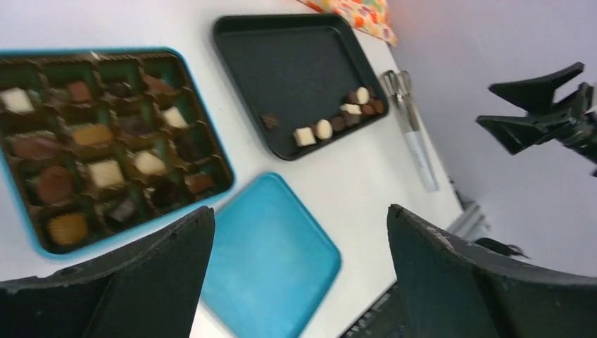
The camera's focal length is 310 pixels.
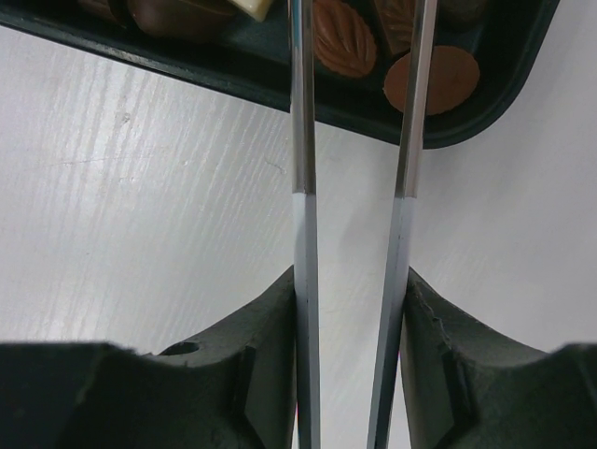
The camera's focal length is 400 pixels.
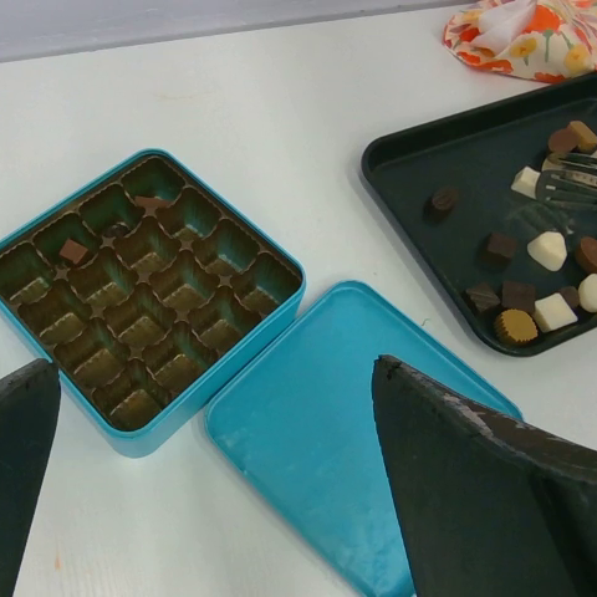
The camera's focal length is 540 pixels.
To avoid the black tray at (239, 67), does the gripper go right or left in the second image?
right
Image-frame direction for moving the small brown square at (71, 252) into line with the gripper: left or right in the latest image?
right
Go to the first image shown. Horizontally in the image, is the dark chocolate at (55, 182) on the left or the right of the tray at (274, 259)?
left
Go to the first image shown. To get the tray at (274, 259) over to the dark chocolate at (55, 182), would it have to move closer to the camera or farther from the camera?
closer
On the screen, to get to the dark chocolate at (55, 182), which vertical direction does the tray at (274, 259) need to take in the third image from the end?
up
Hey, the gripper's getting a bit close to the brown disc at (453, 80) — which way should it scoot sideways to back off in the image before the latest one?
left
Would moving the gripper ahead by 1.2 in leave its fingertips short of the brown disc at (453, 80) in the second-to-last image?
yes
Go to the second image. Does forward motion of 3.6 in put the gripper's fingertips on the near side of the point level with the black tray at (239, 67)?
no
